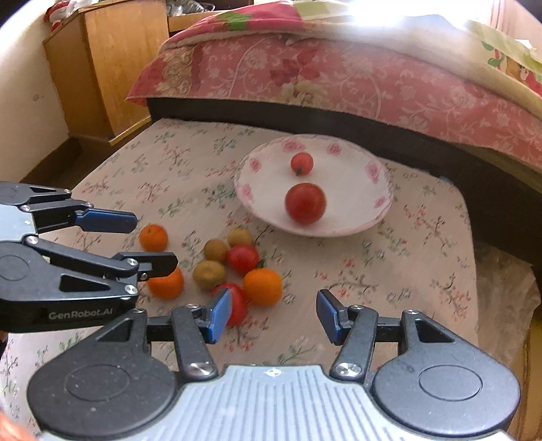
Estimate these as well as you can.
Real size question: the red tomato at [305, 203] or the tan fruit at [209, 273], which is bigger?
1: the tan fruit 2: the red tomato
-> 2
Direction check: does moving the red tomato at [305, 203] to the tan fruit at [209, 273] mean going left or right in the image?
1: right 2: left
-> 2
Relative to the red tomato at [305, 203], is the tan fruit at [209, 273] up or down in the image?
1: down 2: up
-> 1
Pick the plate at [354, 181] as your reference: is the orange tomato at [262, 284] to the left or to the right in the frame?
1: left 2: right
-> 1
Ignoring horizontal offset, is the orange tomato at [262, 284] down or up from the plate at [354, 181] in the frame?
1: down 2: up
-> 1
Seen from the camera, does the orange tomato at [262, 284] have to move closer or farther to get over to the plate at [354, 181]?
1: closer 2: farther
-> 2
